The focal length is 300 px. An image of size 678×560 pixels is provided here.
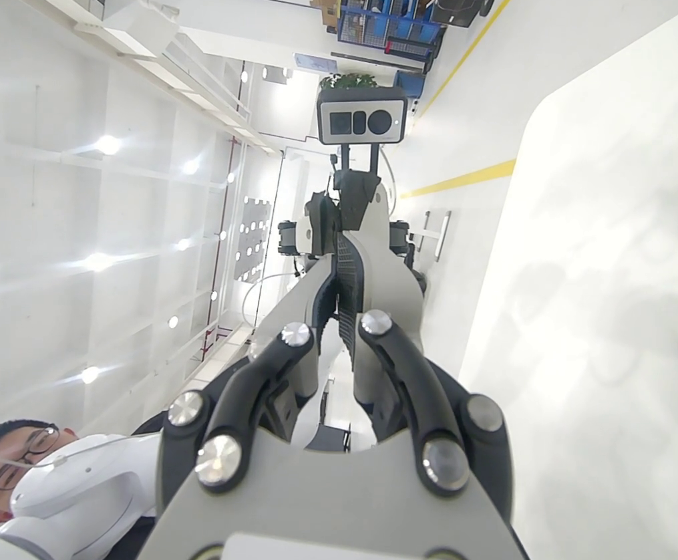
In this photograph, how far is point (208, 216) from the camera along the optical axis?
288.86 inches

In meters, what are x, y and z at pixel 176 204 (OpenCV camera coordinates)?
(-3.541, -1.676, 6.253)

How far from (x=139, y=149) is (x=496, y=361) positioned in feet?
21.926

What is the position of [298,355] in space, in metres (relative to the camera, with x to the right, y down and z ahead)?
(-0.011, 0.021, 0.087)

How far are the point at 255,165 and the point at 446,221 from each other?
6.402 meters

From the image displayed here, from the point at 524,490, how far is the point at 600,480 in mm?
117

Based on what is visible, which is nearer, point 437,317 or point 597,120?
point 597,120

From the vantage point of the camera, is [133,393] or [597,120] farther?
[133,393]

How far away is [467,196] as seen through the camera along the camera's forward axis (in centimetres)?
239.6

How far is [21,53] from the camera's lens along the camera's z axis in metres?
3.572

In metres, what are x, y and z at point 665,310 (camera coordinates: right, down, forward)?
(0.274, 0.024, 0.257)

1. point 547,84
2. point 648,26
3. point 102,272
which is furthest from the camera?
point 102,272

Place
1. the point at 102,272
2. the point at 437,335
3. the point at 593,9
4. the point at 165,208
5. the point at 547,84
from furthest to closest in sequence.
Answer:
the point at 165,208, the point at 102,272, the point at 437,335, the point at 547,84, the point at 593,9

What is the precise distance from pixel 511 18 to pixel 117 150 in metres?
5.862

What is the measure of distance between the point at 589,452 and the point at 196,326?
27.252 ft

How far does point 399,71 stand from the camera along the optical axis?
4.757 m

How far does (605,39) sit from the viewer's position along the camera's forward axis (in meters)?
1.209

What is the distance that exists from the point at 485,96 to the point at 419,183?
172.1cm

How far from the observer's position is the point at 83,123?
437.4 centimetres

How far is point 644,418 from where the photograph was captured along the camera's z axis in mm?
264

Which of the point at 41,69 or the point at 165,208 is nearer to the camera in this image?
the point at 41,69

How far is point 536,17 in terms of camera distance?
176.9cm

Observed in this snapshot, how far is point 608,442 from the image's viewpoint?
29.2 cm
